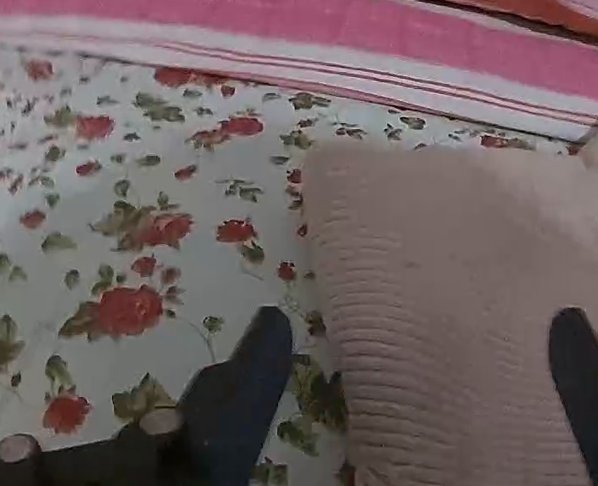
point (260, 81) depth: 0.27 m.
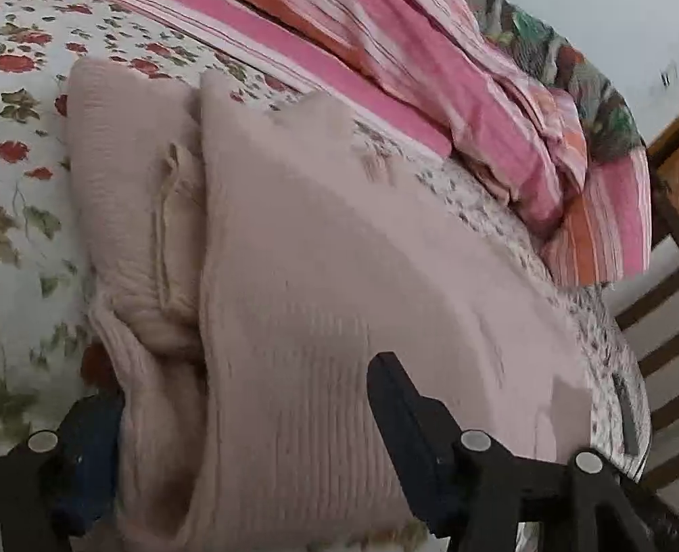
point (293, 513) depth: 0.11 m.
